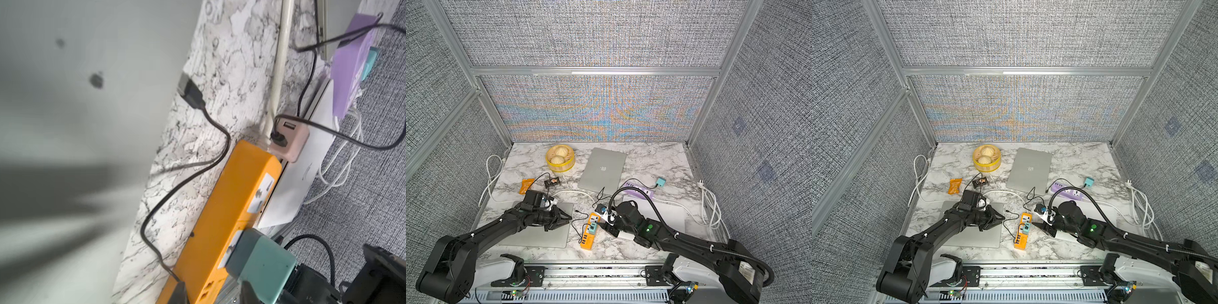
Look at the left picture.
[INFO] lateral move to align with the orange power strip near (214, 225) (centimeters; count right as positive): +0.5
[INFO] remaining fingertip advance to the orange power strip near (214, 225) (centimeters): 7.3
